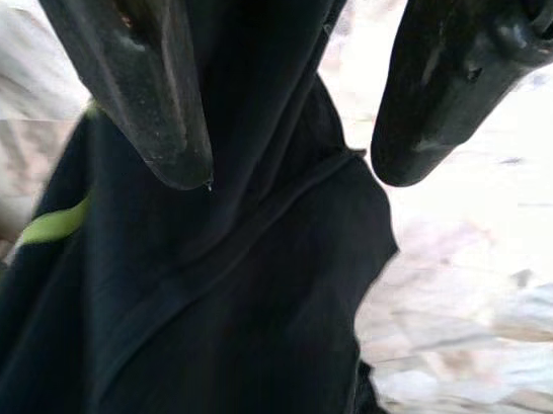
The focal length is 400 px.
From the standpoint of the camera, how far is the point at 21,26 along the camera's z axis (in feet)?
2.76

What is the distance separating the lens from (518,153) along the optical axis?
3.015 feet

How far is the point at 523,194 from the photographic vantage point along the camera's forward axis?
986 mm

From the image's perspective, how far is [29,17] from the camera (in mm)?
828

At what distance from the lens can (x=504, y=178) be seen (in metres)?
0.96

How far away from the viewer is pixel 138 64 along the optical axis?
0.06 meters

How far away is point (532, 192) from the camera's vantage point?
97.8 centimetres

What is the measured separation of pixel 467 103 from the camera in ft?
0.21

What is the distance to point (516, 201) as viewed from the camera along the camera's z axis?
1.00 m
